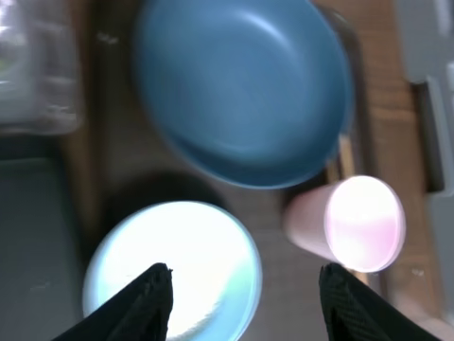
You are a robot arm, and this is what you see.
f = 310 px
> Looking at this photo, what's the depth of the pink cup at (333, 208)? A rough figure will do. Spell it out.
Twenty-four centimetres.
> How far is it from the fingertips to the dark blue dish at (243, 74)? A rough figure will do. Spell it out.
Twenty-six centimetres.
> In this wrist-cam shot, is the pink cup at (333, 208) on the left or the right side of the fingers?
Right.
